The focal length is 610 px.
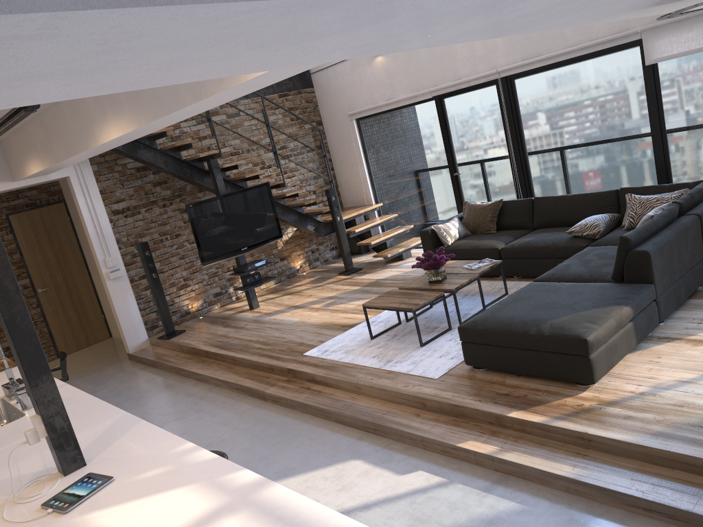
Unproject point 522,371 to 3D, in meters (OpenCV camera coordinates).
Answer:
(1.15, 0.66, 4.09)

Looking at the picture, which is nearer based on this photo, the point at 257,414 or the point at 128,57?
the point at 128,57

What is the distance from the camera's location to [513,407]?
3.76m

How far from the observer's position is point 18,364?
8.61 feet

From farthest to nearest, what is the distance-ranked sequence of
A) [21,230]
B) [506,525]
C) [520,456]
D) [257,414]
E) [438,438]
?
[21,230]
[257,414]
[438,438]
[520,456]
[506,525]

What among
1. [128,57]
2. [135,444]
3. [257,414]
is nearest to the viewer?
[128,57]

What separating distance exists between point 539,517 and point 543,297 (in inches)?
71.1

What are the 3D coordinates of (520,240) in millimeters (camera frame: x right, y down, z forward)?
(1758, -336, 6326)

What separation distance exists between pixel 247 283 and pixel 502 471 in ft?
15.7

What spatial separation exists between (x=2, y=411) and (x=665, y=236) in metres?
4.87

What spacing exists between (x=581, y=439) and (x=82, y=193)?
6.16 metres

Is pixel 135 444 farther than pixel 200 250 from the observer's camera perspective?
No

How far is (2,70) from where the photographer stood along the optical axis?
0.88 meters

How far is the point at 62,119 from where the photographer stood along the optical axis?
16.6 feet

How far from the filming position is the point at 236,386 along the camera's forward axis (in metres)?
5.67

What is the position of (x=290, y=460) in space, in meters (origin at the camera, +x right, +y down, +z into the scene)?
(-0.43, 1.30, 4.22)

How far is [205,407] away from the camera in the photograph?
554cm

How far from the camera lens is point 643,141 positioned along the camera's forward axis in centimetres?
623

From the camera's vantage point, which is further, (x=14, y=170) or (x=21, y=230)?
(x=21, y=230)

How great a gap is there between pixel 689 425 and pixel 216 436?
11.0 ft

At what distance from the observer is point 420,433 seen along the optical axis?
12.9 ft

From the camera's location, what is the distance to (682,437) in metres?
3.06

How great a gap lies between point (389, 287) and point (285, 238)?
2.46 meters
